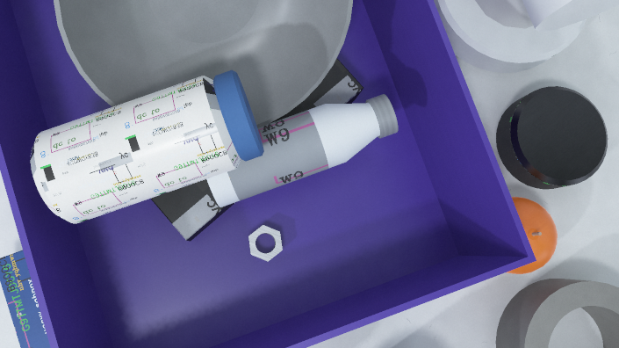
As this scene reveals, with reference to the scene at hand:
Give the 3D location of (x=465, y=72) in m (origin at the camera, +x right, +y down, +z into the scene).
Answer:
(0.140, -0.091, 0.509)

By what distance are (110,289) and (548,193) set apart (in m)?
0.381

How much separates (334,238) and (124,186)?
19.9cm

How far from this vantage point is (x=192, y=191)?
0.426 meters

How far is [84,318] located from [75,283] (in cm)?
2.6

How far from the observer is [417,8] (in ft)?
1.320

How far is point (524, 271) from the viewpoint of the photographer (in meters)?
0.447

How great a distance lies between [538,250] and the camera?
0.436m

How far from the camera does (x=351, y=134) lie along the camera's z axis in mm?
393

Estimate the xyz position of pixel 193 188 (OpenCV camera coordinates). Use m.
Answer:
(-0.089, 0.011, 0.426)

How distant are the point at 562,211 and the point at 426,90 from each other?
177mm

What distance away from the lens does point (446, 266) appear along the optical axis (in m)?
0.444

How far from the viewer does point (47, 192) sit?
323 mm

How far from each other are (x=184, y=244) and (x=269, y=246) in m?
0.069

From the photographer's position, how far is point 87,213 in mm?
339

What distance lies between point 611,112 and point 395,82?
0.666 ft

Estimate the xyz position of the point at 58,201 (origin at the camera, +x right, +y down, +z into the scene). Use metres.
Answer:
(-0.148, 0.016, 0.326)

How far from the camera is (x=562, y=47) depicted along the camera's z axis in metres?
0.487
